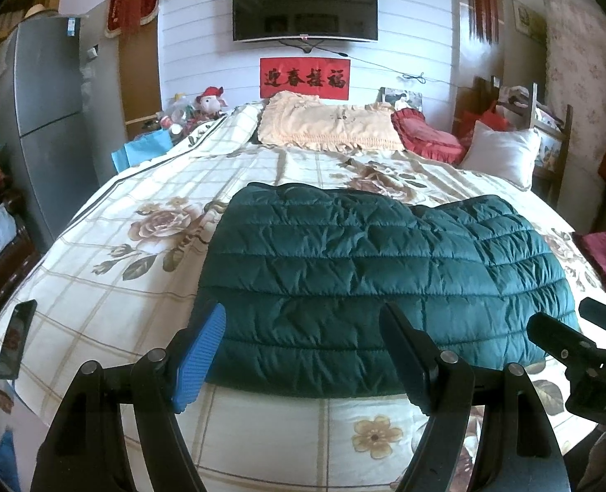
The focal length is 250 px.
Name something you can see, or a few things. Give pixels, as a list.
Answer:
- fridge (48, 110)

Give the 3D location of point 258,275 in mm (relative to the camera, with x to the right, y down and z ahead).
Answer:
(-38, 25, 213)

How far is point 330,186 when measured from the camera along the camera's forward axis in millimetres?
570

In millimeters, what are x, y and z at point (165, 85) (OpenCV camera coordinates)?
(-817, -953, 1131)

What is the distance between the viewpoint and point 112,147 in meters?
1.306

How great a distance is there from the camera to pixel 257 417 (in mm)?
180

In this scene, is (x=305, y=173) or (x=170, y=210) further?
(x=305, y=173)

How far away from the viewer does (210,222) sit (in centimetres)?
43.5

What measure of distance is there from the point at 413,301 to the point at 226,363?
0.153 meters

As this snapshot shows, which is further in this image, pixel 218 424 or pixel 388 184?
pixel 388 184

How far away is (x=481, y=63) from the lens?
35.64 inches

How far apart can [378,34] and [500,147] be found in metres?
0.840

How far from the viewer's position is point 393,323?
0.305 feet

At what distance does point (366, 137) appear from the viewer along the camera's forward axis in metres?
1.004

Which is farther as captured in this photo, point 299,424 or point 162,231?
point 162,231

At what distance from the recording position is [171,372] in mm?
65

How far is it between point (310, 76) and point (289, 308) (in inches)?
52.82

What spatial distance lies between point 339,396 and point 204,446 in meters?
0.123
